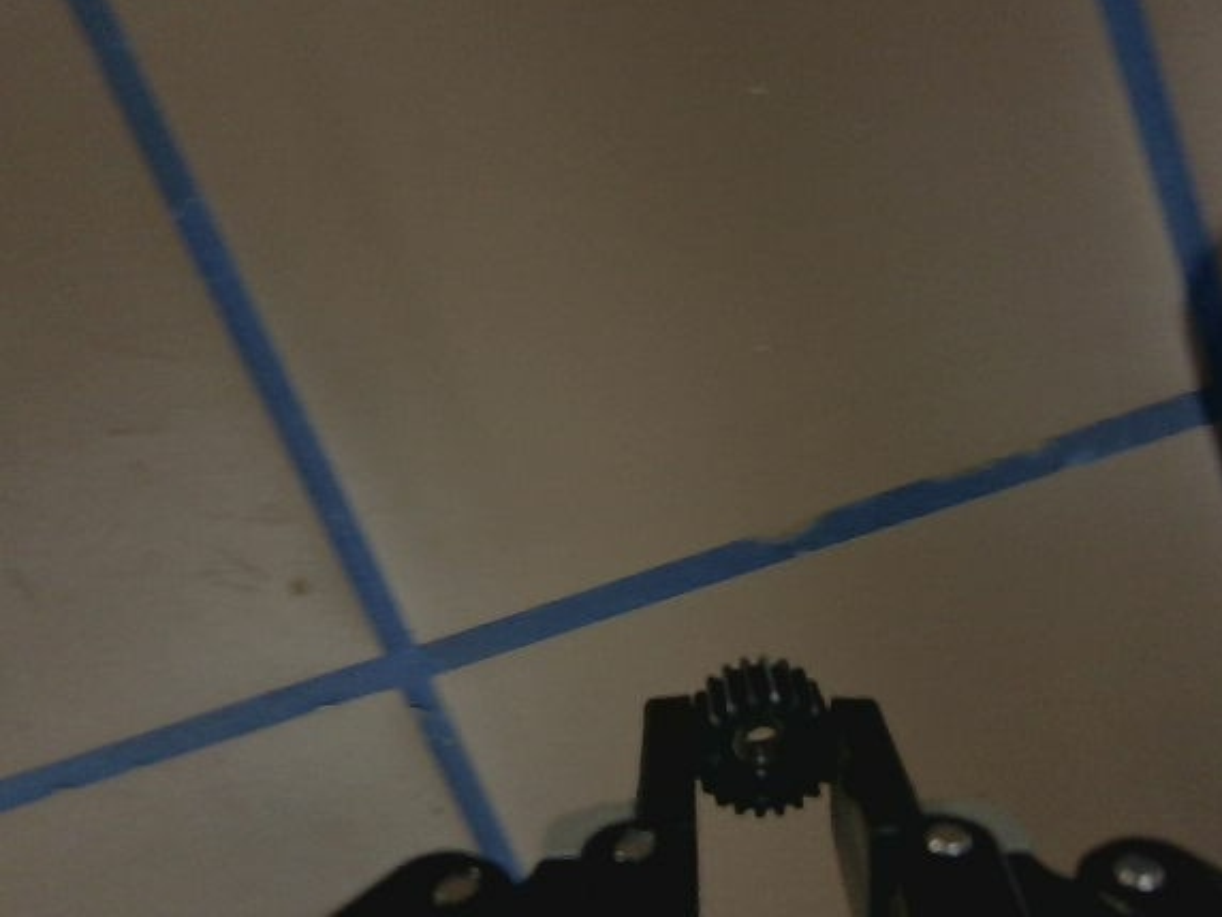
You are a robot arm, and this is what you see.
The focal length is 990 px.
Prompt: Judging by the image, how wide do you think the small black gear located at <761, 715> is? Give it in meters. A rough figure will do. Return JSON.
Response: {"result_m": 0.02}

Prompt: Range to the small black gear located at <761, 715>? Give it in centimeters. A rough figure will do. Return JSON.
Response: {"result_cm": 14}

